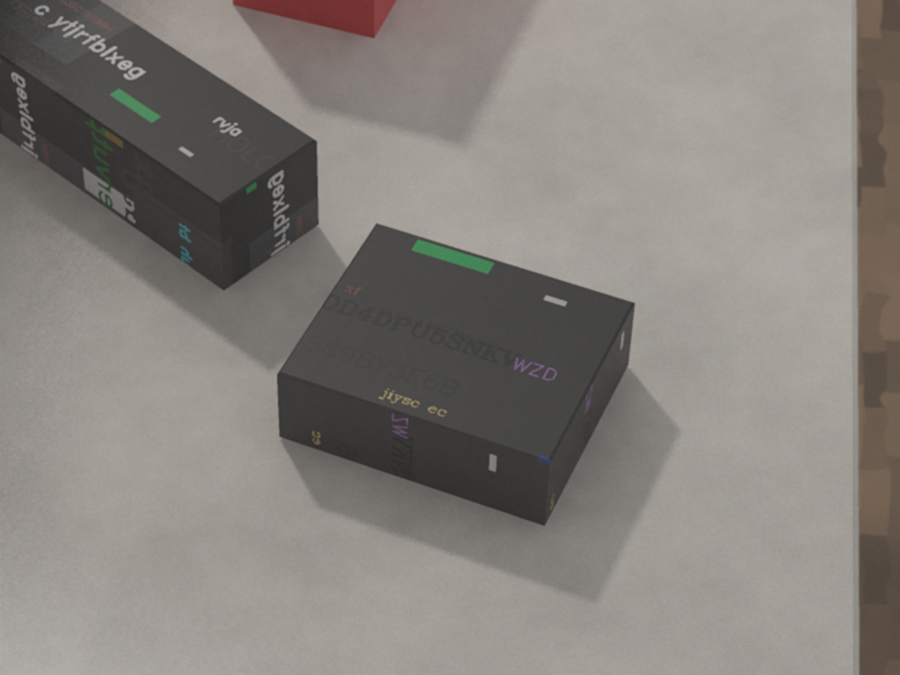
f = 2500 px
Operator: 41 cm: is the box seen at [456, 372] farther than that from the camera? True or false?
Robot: true
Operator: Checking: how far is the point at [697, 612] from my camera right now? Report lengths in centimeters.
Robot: 69.7
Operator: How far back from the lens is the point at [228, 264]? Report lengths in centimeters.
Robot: 77.4
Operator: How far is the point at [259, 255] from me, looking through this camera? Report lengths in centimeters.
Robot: 78.5
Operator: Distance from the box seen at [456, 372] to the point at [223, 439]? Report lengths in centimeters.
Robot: 7.4
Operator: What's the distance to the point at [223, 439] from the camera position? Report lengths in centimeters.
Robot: 73.8
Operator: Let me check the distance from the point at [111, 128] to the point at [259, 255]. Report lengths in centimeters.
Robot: 6.1
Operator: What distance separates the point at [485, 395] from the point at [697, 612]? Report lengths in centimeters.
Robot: 8.6
